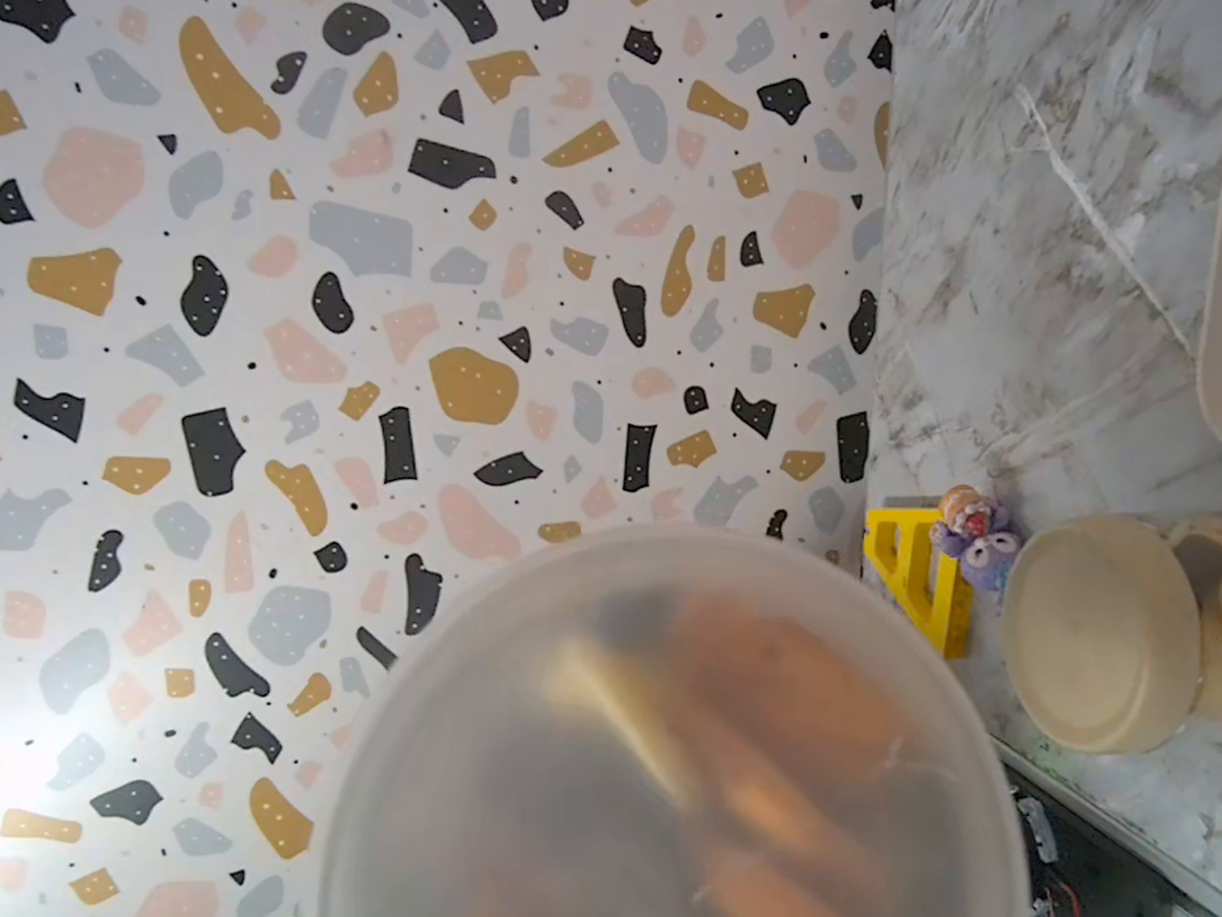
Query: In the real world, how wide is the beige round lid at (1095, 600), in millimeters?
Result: Roughly 76 millimeters
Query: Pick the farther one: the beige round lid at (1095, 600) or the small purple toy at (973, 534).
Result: The small purple toy
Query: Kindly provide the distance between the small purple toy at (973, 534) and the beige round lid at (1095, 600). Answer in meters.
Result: Roughly 0.214 meters
